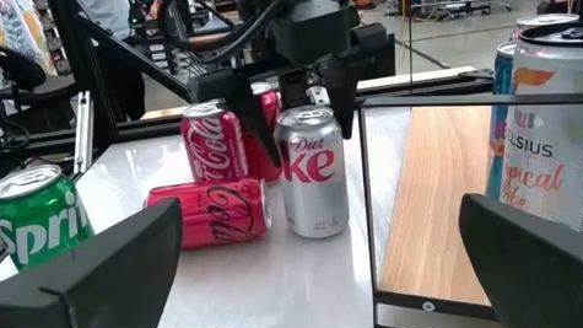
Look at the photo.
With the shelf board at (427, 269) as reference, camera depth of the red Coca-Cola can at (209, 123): farther.
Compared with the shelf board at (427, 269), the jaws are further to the left in the image.
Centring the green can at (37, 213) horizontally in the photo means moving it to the right.
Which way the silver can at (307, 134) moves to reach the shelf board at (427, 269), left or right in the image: right.
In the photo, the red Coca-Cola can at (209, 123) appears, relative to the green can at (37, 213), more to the right.
